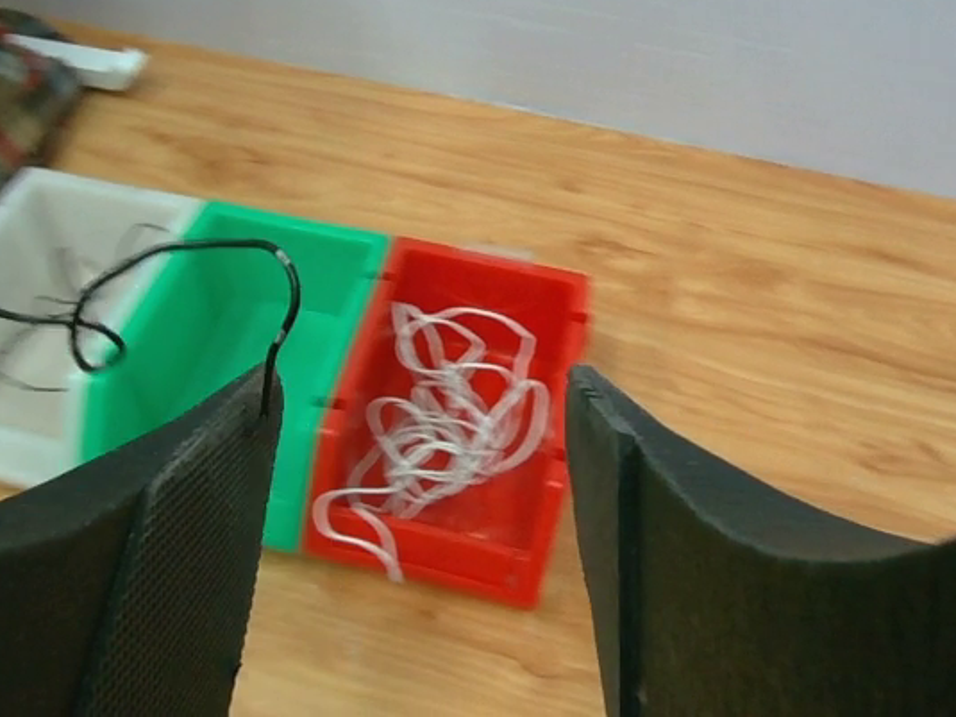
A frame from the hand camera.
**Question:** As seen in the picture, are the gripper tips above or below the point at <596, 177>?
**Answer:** The gripper tips appear below the point at <596, 177> in the picture.

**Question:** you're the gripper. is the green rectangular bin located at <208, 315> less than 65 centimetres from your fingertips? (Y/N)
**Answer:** Y

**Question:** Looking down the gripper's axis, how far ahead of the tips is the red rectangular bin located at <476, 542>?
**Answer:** Still 6.4 centimetres.

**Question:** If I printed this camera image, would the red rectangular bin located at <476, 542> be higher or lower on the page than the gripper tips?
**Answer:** In the camera image, the red rectangular bin located at <476, 542> appears lower than the gripper tips.

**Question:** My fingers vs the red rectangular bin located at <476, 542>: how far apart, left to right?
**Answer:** It's 1.6 centimetres right.

